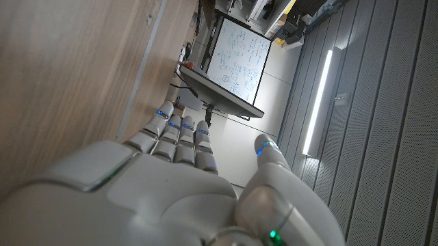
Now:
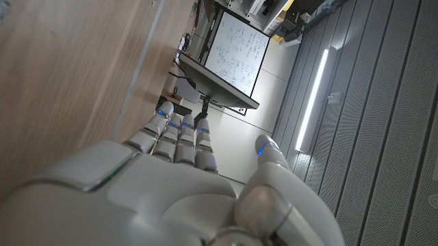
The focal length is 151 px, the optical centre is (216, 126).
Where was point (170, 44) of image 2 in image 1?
[170, 56]
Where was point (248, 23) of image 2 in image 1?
[249, 28]
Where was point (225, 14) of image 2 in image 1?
[225, 20]
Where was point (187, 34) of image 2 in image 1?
[188, 43]
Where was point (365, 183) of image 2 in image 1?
[380, 188]
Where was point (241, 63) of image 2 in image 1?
[243, 68]
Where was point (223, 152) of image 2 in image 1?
[228, 159]
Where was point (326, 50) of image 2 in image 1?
[330, 50]
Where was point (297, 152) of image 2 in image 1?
[304, 156]
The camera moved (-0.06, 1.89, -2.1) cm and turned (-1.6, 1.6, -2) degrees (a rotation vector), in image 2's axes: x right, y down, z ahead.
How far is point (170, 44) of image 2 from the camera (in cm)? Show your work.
In image 1: (170, 56)
Lens distortion: small, but non-square pixels can throw off triangulation
Depth by eye ≈ 43.5 cm
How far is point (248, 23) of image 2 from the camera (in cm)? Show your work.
In image 1: (249, 28)
Lens distortion: small, but non-square pixels can throw off triangulation
Depth by eye ≈ 212.7 cm
